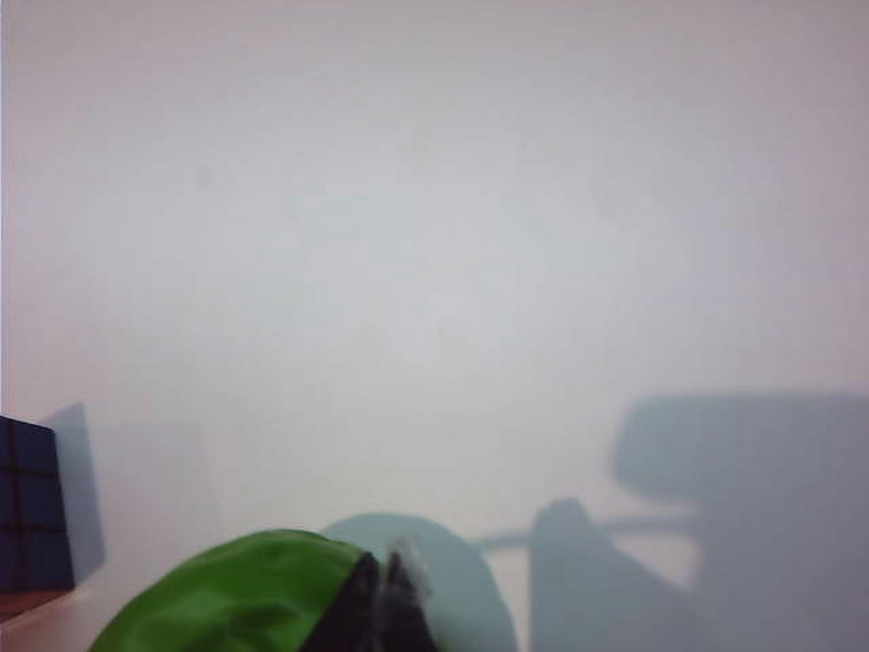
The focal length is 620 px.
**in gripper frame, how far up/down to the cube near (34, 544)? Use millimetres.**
down: 75 millimetres

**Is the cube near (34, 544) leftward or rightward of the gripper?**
left

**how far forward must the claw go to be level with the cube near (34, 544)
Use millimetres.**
around 62 millimetres

